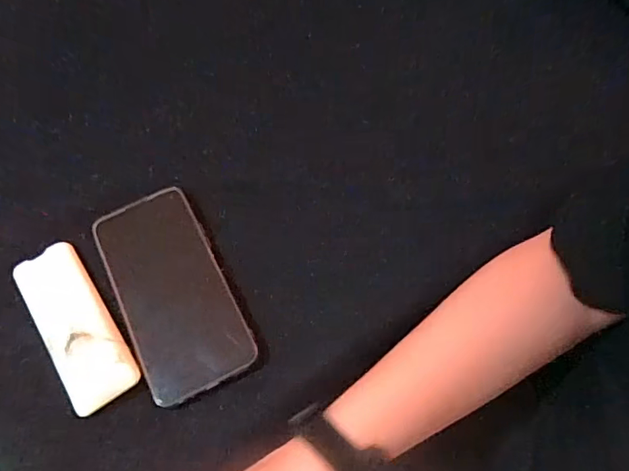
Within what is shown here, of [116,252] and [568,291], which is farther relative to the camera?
[116,252]

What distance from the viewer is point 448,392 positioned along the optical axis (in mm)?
308

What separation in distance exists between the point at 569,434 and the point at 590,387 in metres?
0.05

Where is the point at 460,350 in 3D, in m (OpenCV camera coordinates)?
(0.095, 0.076, 0.312)

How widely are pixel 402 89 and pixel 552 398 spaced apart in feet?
1.48

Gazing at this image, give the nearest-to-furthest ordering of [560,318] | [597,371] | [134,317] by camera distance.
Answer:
1. [560,318]
2. [134,317]
3. [597,371]

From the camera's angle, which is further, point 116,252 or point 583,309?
point 116,252

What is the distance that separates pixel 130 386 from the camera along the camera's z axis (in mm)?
331

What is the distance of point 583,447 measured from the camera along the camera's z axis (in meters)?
0.42

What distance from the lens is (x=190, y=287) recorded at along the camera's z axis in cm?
36.5

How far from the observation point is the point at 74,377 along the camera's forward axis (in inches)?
12.88

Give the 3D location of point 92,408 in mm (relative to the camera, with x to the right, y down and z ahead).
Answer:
(-148, 116, 324)

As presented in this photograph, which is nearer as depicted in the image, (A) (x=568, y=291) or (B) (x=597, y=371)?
(A) (x=568, y=291)

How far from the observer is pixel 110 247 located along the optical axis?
0.38 metres

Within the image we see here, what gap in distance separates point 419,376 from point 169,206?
23.2 centimetres

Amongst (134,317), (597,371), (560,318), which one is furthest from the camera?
(597,371)

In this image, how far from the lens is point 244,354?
1.109 feet

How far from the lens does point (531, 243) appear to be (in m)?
0.36

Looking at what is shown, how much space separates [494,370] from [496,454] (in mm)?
184

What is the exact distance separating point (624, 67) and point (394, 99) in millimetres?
297

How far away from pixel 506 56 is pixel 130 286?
0.47m

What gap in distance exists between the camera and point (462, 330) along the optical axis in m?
0.32

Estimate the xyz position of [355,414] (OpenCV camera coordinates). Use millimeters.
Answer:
(25, 109, 288)
